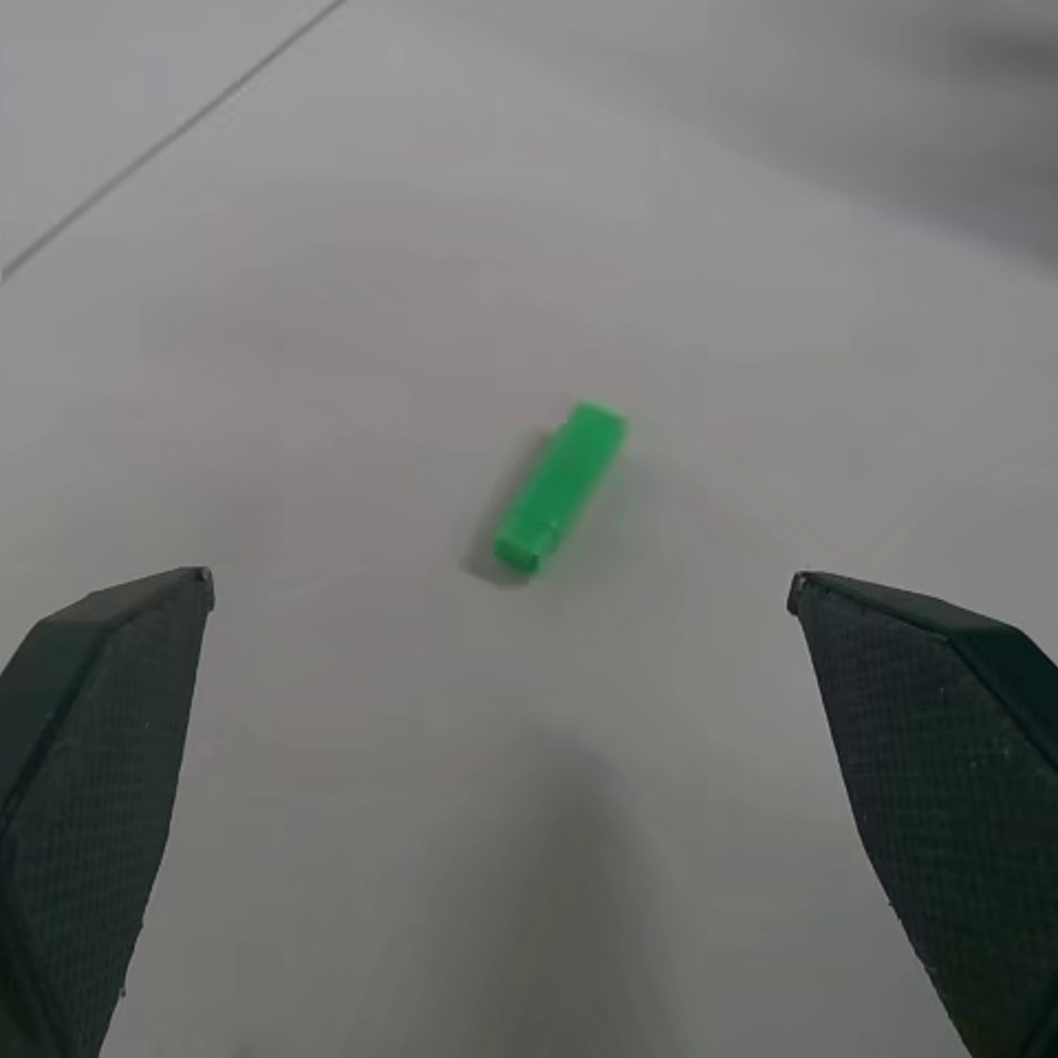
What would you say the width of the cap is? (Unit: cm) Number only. 1.2
